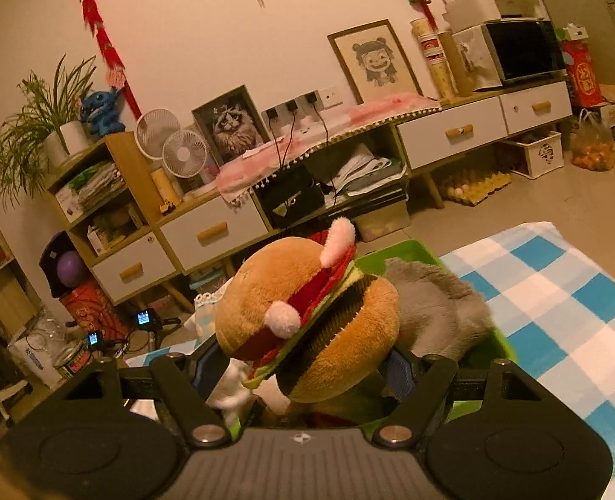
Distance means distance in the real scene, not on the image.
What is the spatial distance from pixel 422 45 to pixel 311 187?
2.787ft

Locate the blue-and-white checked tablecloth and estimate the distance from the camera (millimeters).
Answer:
(555,302), 239 millimeters

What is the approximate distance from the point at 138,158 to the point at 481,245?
1.232m

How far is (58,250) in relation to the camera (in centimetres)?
110.7

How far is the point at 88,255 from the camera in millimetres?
1117

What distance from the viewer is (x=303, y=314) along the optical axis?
0.099 meters

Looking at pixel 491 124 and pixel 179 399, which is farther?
pixel 491 124

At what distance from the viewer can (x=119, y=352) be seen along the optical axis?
119.5 cm

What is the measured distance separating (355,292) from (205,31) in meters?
1.416

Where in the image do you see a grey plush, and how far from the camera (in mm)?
[436, 306], 195 mm

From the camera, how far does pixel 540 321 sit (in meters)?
0.232

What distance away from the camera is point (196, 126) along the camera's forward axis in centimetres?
121.5

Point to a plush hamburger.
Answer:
[312, 306]

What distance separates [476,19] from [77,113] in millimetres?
1727

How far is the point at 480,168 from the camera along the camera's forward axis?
49.44 inches

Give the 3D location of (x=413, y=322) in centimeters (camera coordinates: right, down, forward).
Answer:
(7.1, 4.8, 20.0)

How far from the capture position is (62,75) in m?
1.002

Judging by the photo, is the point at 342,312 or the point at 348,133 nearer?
the point at 342,312

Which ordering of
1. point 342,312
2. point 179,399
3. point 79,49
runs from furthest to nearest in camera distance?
point 79,49, point 342,312, point 179,399

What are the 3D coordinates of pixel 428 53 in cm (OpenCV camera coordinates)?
(52.9, -86.3, 112.0)
